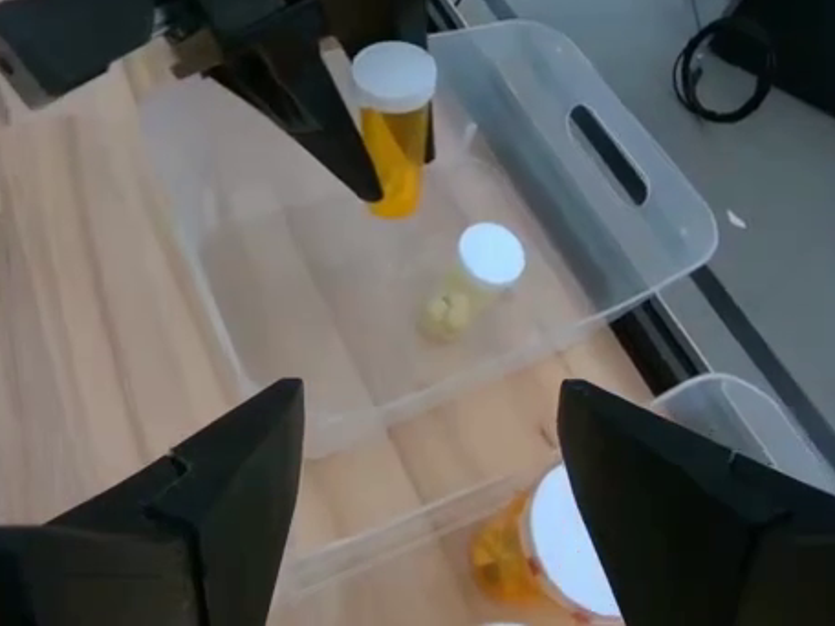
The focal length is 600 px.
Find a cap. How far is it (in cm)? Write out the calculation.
Pixel: (489, 248)
Opposite edges: (464, 234), (520, 276)
Apparent span = √((520 - 464)² + (276 - 234)²) = 70 px
Real span ≈ 2.6 cm
Depth = focal length × real span / apparent span = 600 × 2.6 / 70 = 22.3 cm
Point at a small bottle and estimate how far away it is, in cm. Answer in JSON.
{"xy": [396, 74], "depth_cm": 18.7}
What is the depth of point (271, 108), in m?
0.202
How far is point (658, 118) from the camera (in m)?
1.691
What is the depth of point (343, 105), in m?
0.194
